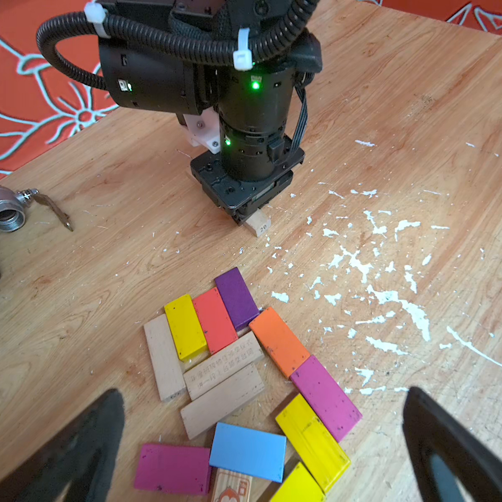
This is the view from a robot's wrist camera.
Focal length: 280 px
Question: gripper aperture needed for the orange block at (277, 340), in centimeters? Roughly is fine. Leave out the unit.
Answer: 3

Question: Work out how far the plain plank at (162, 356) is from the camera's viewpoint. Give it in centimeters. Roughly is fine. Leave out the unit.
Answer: 28

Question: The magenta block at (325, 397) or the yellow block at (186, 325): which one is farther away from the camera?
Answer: yellow block

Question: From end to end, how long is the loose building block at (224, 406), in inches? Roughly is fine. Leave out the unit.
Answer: 3

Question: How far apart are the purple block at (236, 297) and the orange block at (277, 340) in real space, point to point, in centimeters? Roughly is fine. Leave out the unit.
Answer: 6

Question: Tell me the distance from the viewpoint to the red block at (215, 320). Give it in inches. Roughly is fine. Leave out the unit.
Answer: 11

